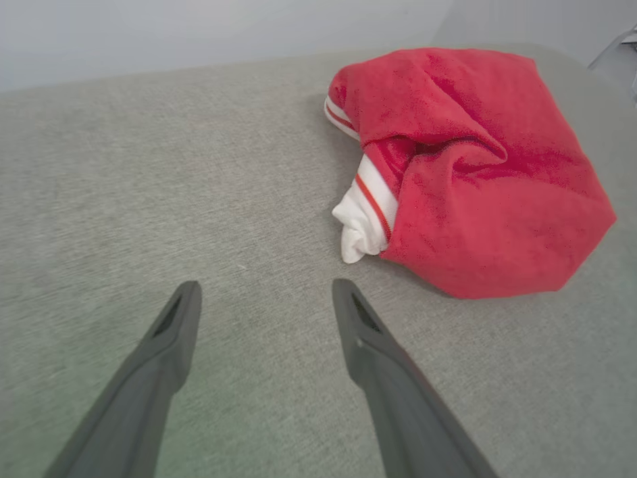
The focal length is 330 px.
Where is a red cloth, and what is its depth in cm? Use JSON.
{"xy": [505, 215], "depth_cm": 17.7}
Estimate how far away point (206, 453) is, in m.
0.132
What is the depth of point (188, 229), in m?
0.183
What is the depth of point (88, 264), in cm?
16.2
